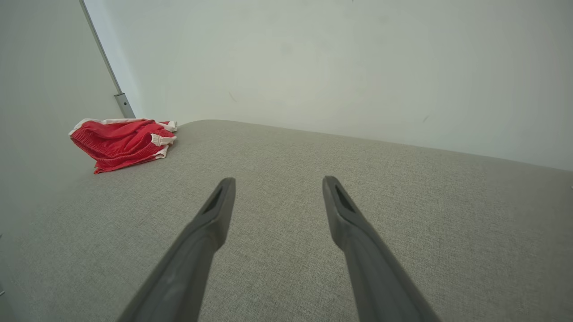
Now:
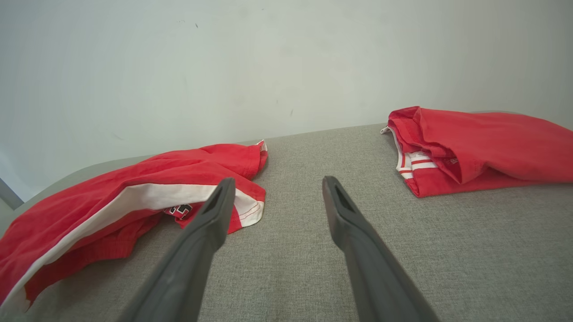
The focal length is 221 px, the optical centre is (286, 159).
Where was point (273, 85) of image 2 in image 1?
[415, 83]
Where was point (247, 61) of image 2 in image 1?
[395, 50]
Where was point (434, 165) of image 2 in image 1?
out of view
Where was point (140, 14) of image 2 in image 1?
out of view
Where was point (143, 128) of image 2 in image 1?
[258, 95]
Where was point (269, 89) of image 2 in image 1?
[409, 86]
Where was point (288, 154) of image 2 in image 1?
[440, 178]
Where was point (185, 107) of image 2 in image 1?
[306, 85]
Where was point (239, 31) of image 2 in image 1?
[399, 14]
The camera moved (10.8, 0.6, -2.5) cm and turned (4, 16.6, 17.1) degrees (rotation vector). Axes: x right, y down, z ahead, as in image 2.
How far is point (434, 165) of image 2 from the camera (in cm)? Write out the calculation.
Match in image 1: out of view, so can't triangulate
Depth ≈ 22.8 cm
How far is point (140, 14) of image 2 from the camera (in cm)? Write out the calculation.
Match in image 1: out of view, so can't triangulate
Depth ≈ 49.9 cm
